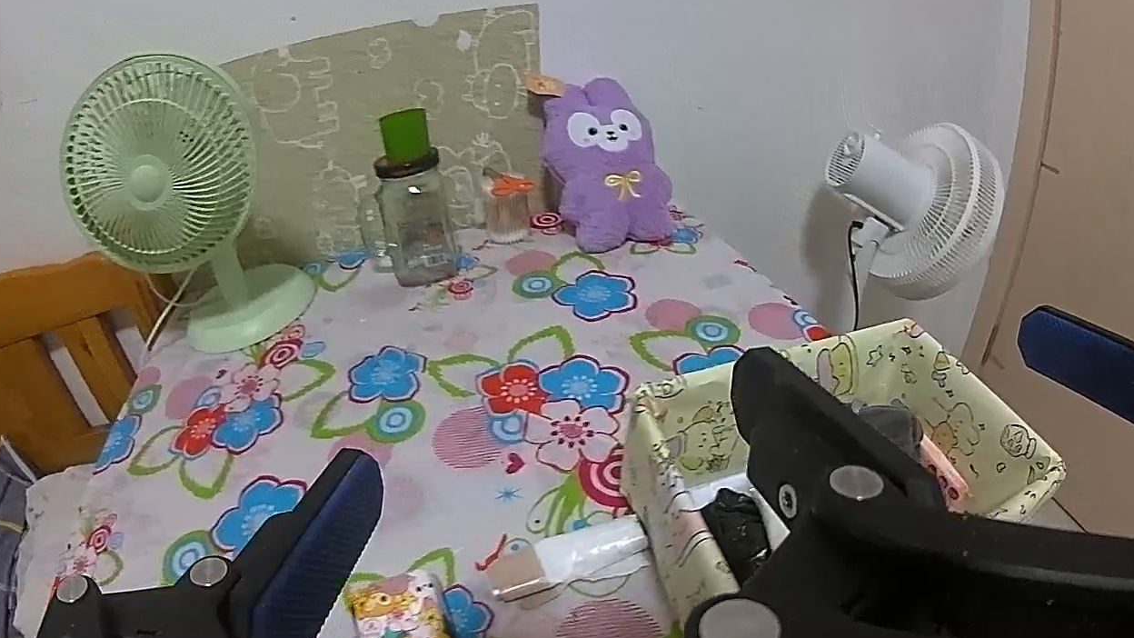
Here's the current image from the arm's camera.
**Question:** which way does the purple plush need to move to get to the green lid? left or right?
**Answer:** Left

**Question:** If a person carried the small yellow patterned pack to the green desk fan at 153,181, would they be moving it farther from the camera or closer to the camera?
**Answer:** Farther

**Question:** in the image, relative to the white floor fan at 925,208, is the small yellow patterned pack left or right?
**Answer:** Left

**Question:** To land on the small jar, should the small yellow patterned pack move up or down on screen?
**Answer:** Up

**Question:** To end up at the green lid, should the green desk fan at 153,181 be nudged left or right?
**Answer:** Right

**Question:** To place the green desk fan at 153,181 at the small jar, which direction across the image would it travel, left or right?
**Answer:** Right

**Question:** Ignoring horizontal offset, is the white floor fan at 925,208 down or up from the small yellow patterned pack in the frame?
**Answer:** Up

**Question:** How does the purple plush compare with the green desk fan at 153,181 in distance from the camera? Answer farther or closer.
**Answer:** Farther

